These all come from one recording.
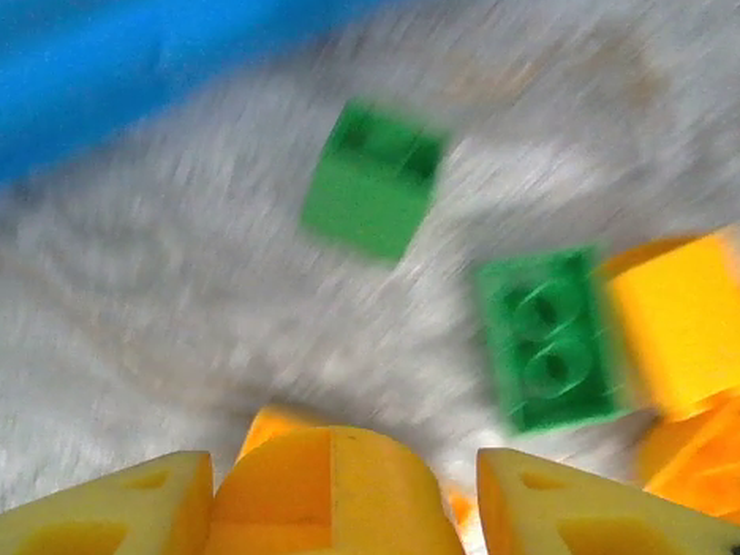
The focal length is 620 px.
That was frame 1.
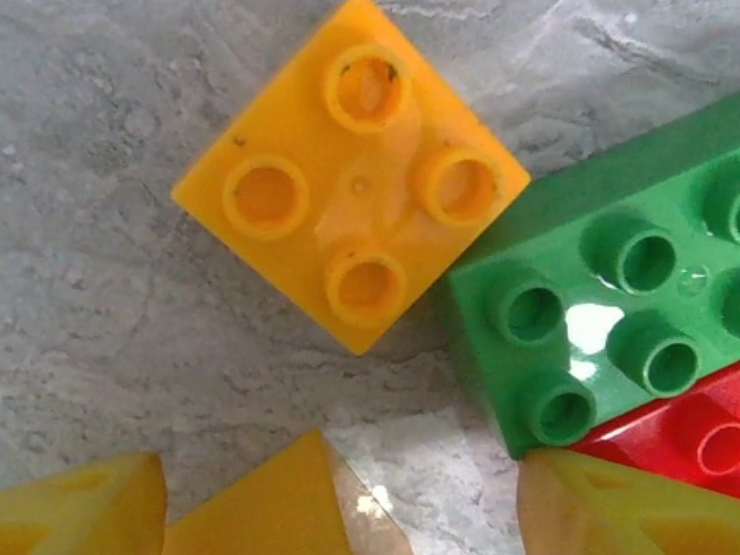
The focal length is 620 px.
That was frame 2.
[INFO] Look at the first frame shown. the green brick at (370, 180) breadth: 0.030 m
